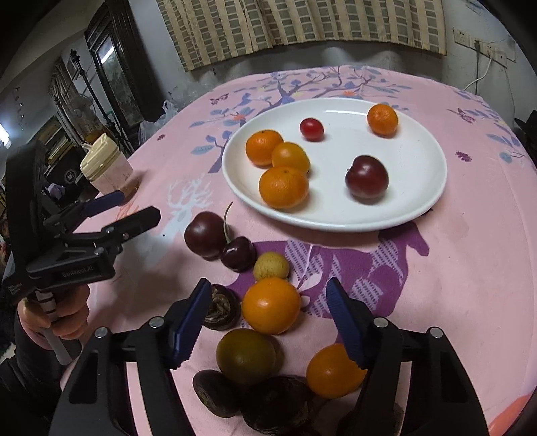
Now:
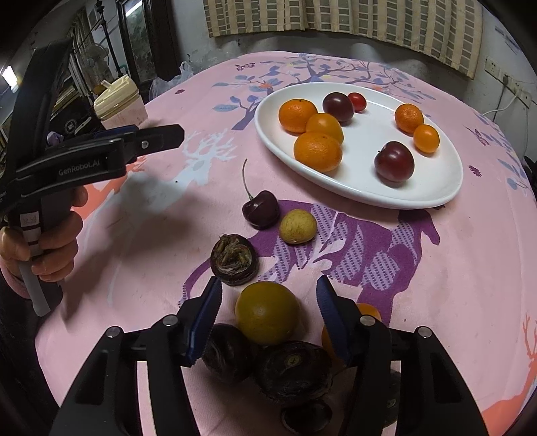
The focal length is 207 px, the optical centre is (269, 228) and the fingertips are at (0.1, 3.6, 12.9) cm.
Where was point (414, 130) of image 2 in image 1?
[389, 130]
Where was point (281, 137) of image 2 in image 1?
[250, 175]
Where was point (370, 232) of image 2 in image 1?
[347, 260]
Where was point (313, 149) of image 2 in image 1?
[274, 188]
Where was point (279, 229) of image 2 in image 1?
[253, 274]
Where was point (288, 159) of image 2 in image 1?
[251, 204]
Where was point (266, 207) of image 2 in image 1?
[239, 254]
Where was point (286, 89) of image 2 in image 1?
[255, 120]
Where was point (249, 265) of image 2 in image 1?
[229, 313]
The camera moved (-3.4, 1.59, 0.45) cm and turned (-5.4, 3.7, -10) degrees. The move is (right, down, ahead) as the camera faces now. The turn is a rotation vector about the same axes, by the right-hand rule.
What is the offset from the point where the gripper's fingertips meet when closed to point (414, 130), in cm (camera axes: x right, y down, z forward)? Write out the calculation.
In image 1: (389, 130)
Lens distortion: too large to triangulate
Depth by eye: about 20.4 cm
Right of the camera: about 19.5 cm
Down from the camera: about -13.2 cm
From the fingertips = (right, down, depth) - fingertips = (19.5, -13.2, 20.4) - (0.1, 3.6, 12.9) = (19.4, -16.8, 7.5) cm
Would closing now pinch that exact spot? no
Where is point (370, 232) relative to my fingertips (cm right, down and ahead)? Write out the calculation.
In image 1: (347, 260)
Lens distortion: too large to triangulate
Depth by eye: about 15.2 cm
Right of the camera: about 8.1 cm
Down from the camera: about 0.3 cm
From the fingertips = (right, down, depth) - fingertips = (8.1, 0.3, 15.2) - (0.1, 3.6, 12.9) = (8.0, -3.3, 2.3) cm
Would closing now pinch that exact spot? no
